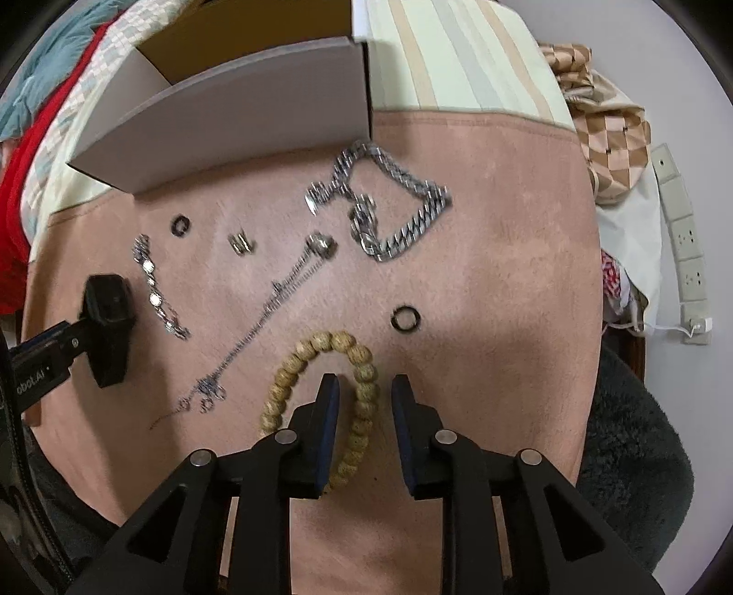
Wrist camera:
Which of these is closer to the viewer: the pink mat at x=504, y=238 or the white box at x=238, y=119?
Answer: The white box
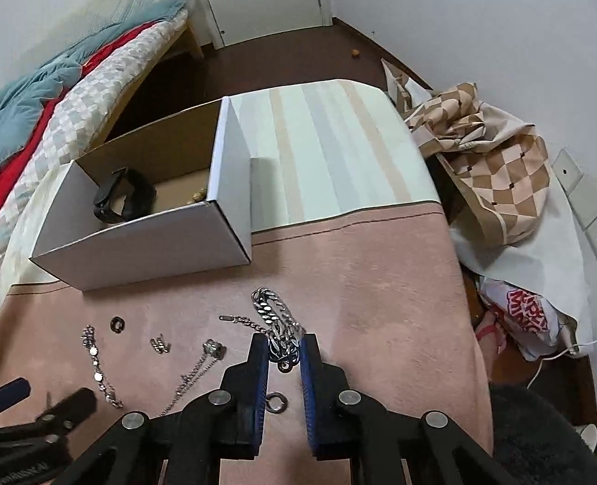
Which of these is closer to the viewer: the open white cardboard box at x=147, y=241 or the checkered bag at x=484, y=159?
Answer: The open white cardboard box
